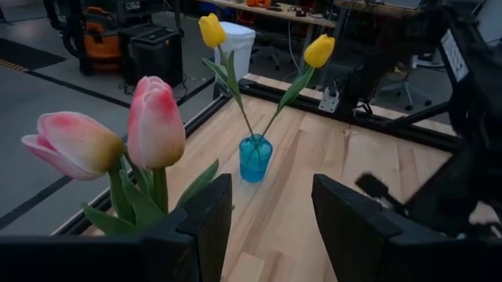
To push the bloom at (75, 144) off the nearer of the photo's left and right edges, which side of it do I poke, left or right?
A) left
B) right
B)
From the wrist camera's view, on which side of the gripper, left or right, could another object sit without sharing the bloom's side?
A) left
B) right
B)
